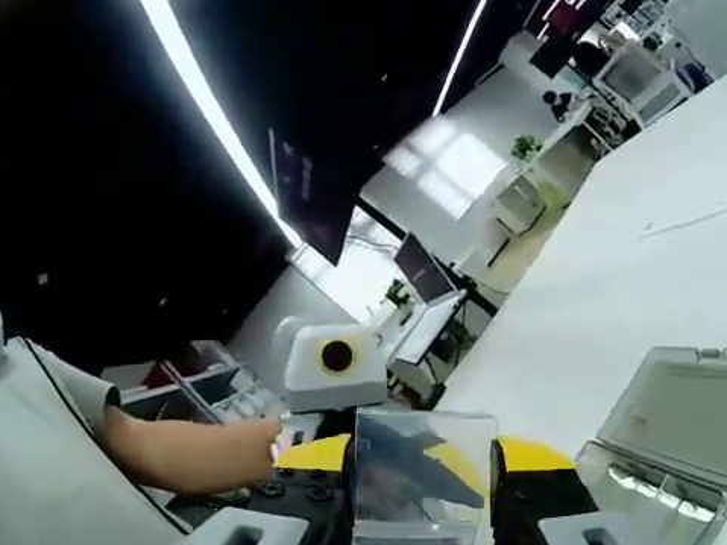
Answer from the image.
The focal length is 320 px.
Input: How far does the divider at pixel 418,512 lie from the point of view of this shot?
Output: 0.09 metres
Input: How far off is the spot at 276,281 from whoever took this picture?
Output: 4.73 metres
Input: Please report the distance between the lens and the spot at 175,392.
Output: 1.83 metres
